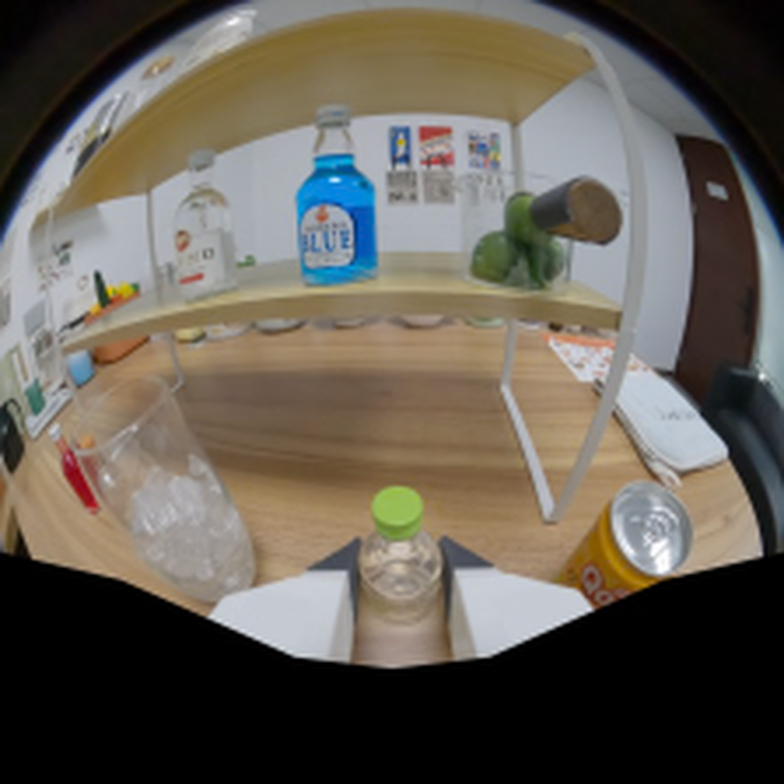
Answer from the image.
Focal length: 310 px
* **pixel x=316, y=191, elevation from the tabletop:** 205 millimeters
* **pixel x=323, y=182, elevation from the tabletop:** 210 millimeters
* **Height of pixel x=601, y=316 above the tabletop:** 154 millimeters
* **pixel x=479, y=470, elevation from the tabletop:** 0 millimeters
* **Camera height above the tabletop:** 184 millimeters
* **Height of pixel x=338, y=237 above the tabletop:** 182 millimeters
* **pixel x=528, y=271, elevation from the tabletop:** 169 millimeters
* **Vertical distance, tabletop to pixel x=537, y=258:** 175 millimeters
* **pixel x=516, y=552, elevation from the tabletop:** 0 millimeters
